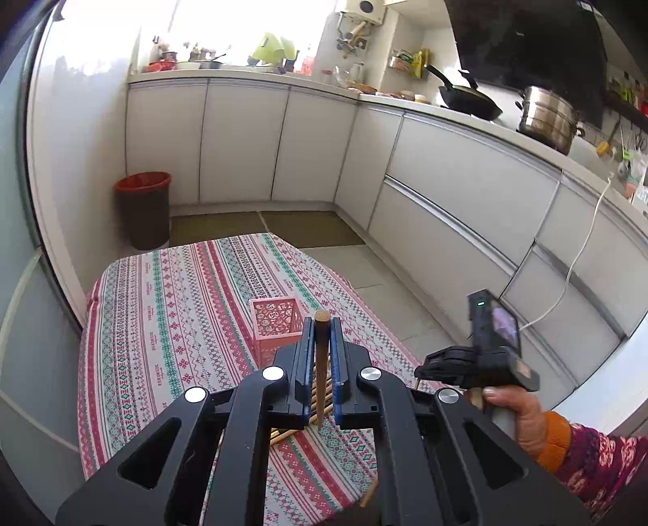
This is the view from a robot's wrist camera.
far object the point at (291, 276) vs the point at (148, 154): the point at (148, 154)
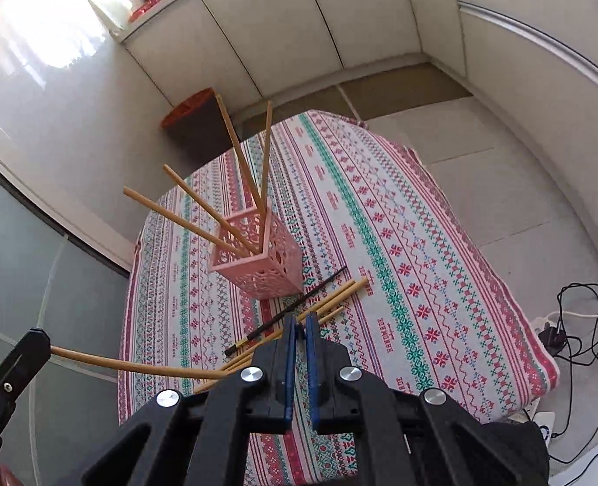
far object the point at (448, 225) vs the point at (338, 36): the point at (338, 36)
